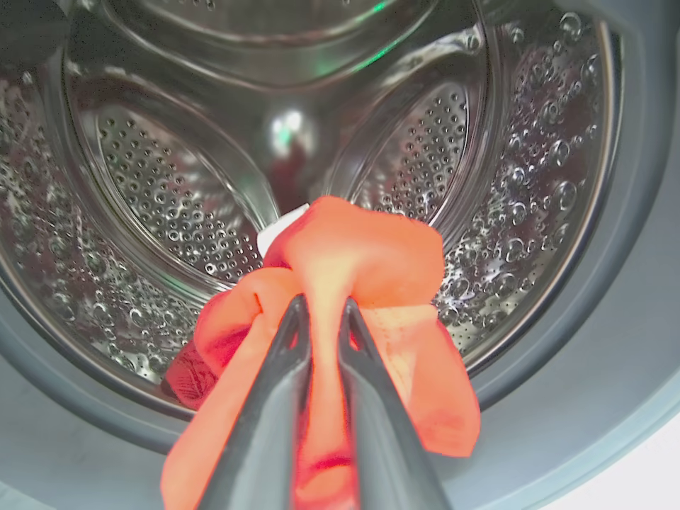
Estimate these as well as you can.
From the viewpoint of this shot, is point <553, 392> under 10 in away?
yes

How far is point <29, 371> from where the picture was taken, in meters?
around 0.162 m

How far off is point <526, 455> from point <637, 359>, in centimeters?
around 6.0 cm

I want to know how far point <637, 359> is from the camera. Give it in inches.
around 5.0 in

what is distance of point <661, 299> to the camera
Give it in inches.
around 4.7 in

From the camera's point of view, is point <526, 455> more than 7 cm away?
yes

